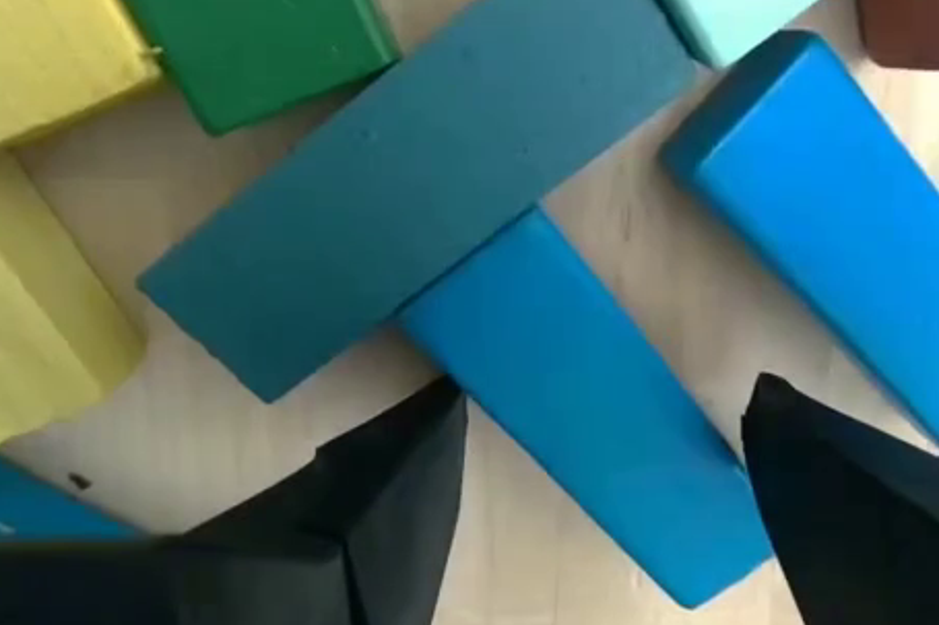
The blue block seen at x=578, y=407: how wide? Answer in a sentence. The real-world width of the blue block seen at x=578, y=407 is close to 2.5 centimeters.
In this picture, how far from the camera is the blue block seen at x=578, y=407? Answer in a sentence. The blue block seen at x=578, y=407 sits 9.8 centimeters from the camera.
